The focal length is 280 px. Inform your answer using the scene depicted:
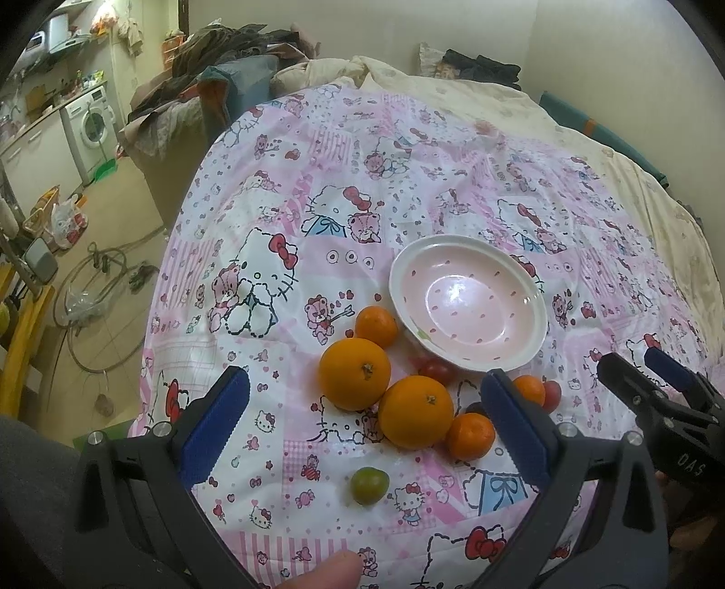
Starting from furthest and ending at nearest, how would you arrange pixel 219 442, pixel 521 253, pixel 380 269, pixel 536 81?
pixel 536 81 → pixel 521 253 → pixel 380 269 → pixel 219 442

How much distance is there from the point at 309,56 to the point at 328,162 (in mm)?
1007

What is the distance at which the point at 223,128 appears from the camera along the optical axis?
0.404 meters

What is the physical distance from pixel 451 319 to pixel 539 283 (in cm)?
15.5

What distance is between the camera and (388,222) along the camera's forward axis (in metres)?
0.386

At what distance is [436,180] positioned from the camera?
0.480m

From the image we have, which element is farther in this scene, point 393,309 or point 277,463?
point 393,309

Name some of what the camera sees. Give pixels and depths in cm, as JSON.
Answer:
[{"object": "lone green fruit", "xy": [369, 485], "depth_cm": 16.9}, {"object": "small mandarin", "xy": [376, 326], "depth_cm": 25.7}, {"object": "plate", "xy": [535, 317], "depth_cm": 29.4}]

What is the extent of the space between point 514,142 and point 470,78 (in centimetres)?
81.0

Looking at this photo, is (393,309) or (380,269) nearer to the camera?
(393,309)

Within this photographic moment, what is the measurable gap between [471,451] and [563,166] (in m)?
0.881

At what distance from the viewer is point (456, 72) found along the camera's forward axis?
1.126 m

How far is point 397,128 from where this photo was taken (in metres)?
0.572

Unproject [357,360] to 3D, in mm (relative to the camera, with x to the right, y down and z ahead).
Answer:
(-5, 55, 216)

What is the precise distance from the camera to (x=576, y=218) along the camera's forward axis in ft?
1.532

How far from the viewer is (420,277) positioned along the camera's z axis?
1.116 ft

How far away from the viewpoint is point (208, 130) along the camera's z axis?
16.33 inches

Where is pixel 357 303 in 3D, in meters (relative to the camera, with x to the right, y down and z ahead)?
(-0.007, 0.014, 0.300)
